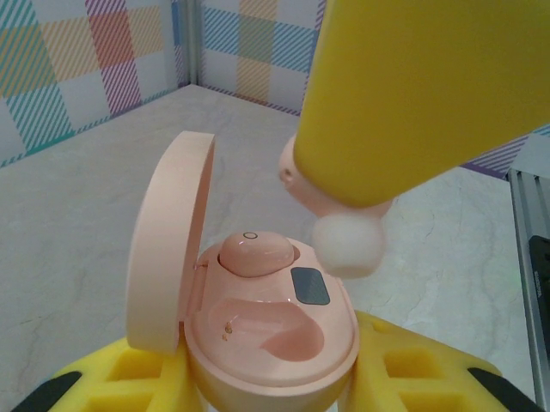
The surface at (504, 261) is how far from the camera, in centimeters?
44.2 centimeters
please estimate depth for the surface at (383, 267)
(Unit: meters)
0.414 meters
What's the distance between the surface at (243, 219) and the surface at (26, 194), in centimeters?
29.7 centimeters
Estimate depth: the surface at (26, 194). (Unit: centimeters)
45.3 centimeters
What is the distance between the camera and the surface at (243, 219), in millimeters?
456 millimeters
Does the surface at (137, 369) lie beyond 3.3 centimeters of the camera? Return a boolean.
true
